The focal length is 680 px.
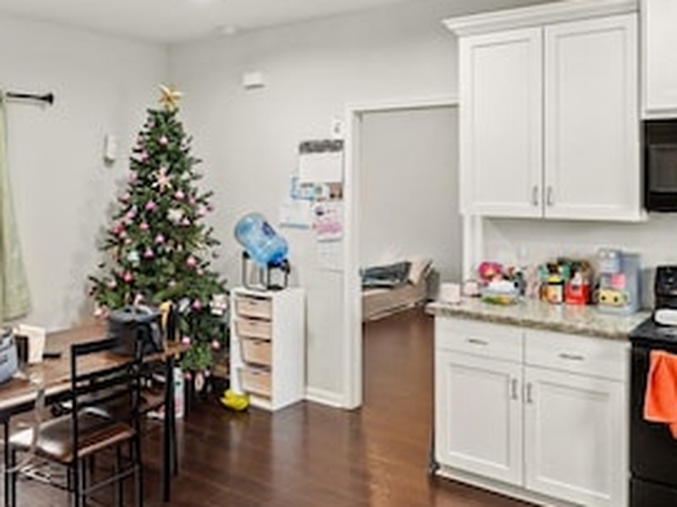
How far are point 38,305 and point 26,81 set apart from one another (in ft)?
5.40

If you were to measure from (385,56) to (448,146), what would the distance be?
3809mm

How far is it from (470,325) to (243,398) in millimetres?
1979

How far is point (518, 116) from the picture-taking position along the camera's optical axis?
3.70 metres

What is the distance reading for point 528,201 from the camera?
147 inches

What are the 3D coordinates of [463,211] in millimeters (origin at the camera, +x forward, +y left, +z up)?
(3970, -712, 267)

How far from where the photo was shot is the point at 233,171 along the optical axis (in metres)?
5.48

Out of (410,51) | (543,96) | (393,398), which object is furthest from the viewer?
(393,398)

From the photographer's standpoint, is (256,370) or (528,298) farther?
(256,370)

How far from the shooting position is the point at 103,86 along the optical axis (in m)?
5.29

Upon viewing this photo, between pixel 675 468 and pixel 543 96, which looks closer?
pixel 675 468

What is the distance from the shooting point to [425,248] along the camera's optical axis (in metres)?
8.73

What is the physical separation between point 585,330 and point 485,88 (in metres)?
1.40

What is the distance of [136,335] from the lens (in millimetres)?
3371

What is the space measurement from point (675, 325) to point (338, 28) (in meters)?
2.90

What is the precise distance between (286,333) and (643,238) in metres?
2.42

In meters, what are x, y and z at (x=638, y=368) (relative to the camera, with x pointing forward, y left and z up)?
(3.10, -1.29, -0.47)

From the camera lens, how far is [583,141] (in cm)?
353

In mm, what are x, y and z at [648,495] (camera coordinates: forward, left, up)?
(3120, -1313, -1007)

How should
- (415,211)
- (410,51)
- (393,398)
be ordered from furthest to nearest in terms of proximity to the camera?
(415,211)
(393,398)
(410,51)

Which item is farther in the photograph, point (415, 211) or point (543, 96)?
point (415, 211)

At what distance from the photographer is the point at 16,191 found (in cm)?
481

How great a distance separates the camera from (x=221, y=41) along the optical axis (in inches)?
214
